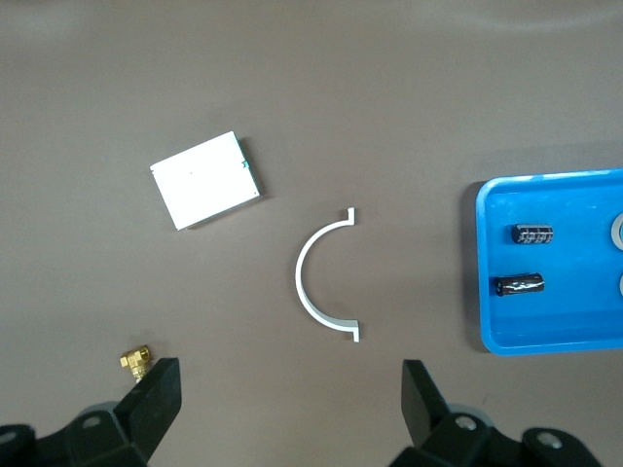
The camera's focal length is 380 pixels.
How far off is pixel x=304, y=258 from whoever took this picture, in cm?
57.8
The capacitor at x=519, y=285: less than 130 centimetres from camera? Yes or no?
yes
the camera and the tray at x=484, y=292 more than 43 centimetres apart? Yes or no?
yes
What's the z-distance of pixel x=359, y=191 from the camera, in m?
0.570
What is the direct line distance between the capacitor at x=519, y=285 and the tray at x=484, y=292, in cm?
5.3
